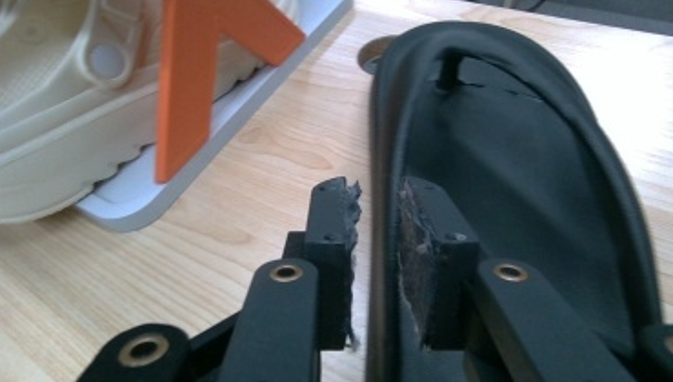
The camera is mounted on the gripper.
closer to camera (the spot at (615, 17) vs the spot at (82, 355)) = The spot at (82, 355).
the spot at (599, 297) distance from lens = 15.0 centimeters.
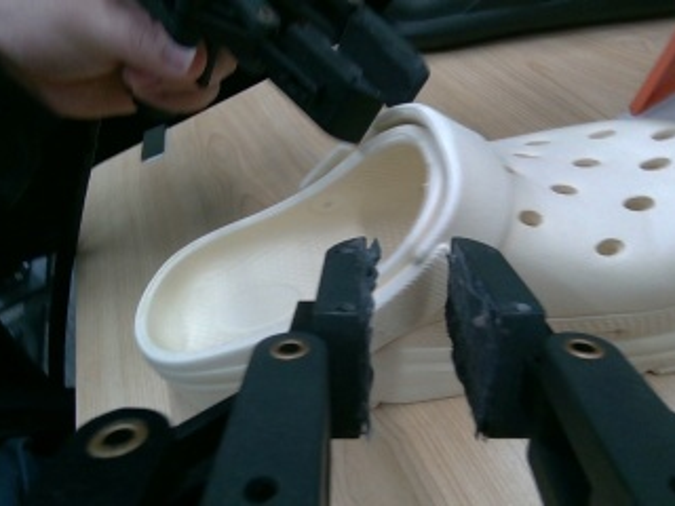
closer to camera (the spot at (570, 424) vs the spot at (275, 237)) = The spot at (570, 424).
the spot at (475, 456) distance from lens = 17.1 centimeters.
